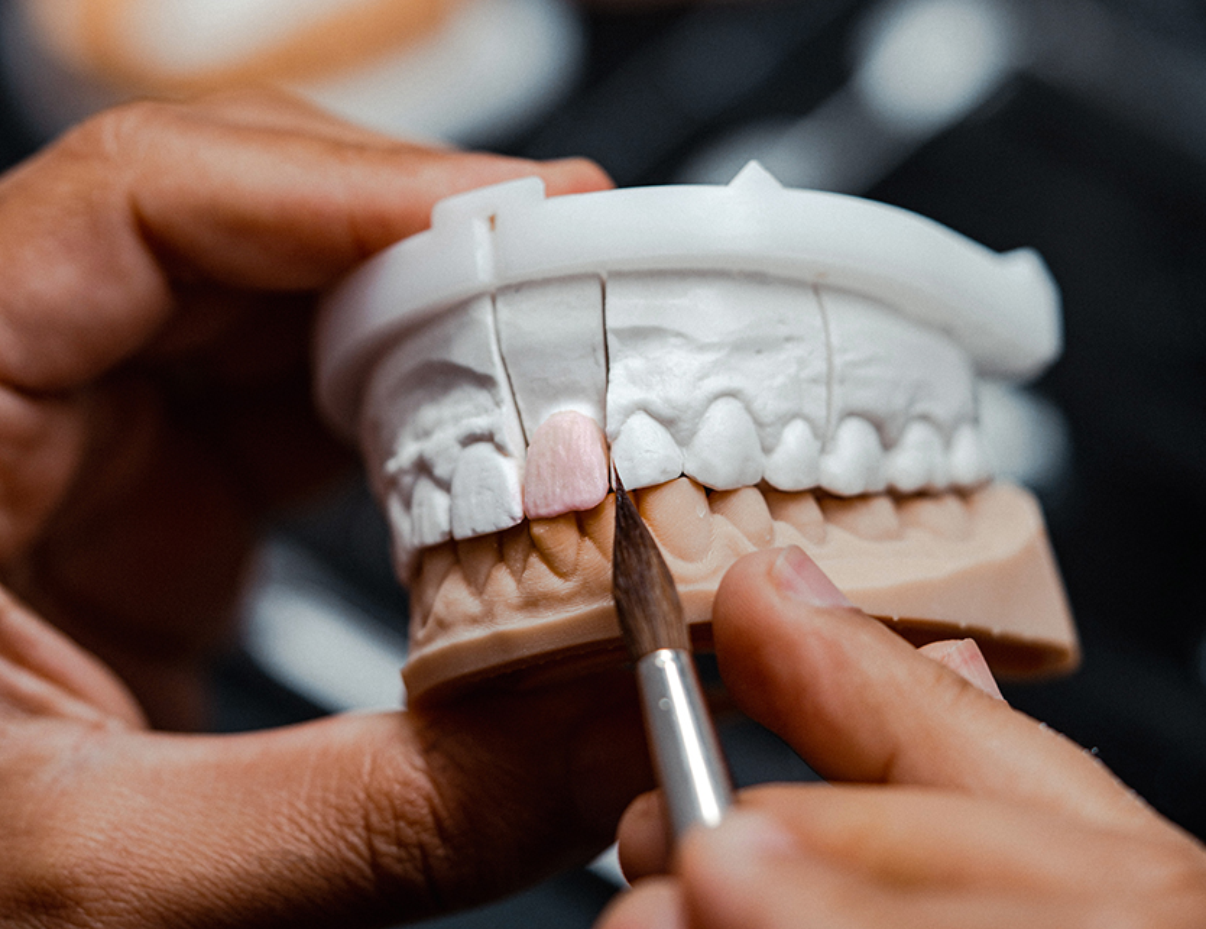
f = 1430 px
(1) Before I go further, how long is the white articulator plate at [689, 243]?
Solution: 75 millimeters.
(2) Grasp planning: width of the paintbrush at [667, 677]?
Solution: 5 millimeters.
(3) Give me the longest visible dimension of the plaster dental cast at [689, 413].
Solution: 75 millimeters.
